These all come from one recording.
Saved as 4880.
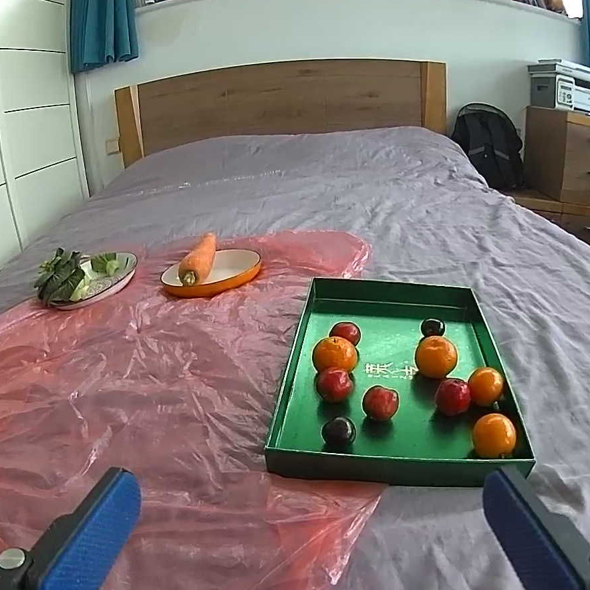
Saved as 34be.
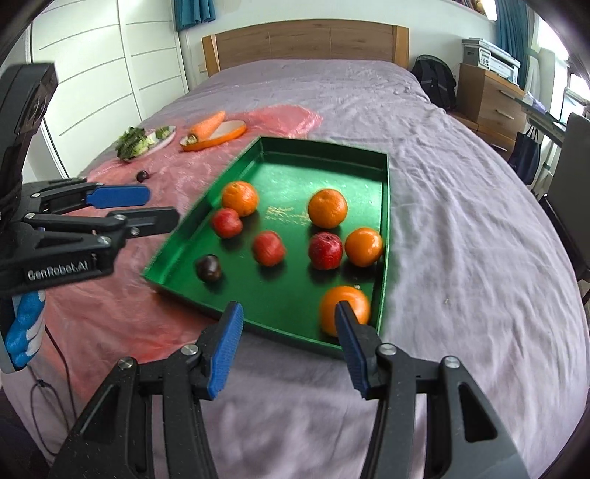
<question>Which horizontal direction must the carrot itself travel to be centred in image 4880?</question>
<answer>right</answer>
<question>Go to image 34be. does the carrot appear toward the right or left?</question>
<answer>left</answer>
